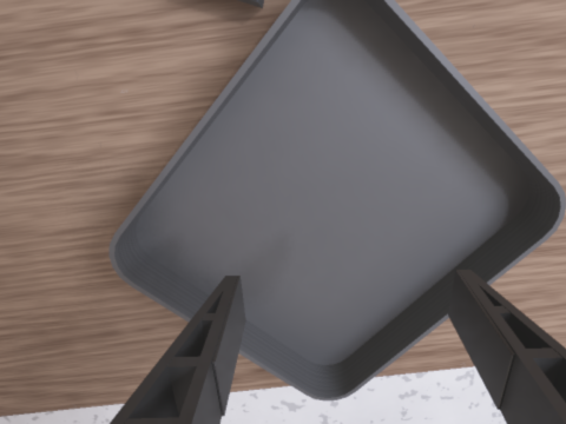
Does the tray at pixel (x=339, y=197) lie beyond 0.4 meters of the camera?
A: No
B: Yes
A
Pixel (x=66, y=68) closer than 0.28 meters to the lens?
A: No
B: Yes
B
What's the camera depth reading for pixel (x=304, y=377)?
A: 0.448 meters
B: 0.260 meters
B
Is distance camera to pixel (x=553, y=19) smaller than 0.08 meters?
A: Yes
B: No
B
